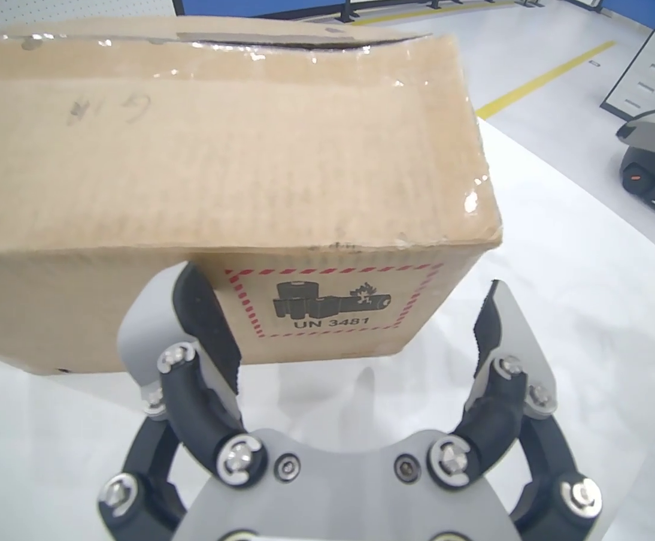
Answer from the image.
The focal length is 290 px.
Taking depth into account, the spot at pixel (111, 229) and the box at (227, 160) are 0.051 m apart.
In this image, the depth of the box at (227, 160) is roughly 0.120 m.
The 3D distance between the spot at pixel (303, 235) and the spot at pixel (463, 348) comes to 0.220 m.
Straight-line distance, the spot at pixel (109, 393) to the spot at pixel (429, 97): 0.301 m.
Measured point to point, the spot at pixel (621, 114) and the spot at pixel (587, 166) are 1.001 m apart.
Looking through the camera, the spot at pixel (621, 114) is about 1.800 m away.
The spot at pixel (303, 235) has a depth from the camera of 0.111 m.
